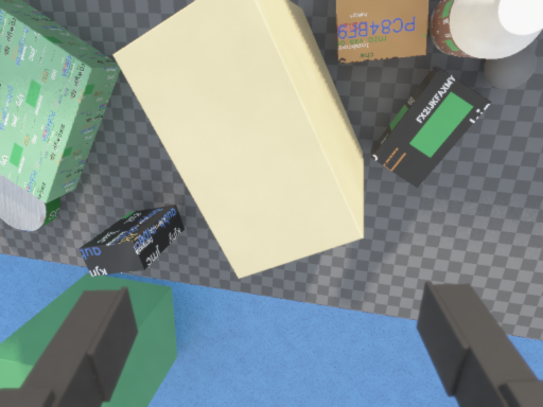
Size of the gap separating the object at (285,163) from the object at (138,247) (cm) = 15.1 cm
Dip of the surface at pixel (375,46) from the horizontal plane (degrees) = 0°
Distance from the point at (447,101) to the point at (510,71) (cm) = 5.3 cm
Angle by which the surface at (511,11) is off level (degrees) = 0°
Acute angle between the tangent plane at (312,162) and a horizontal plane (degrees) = 0°
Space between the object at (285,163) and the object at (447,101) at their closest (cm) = 0.9 cm
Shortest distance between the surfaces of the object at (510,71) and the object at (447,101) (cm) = 1.2 cm
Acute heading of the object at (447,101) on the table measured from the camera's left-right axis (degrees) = 59°
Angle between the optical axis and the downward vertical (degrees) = 25°
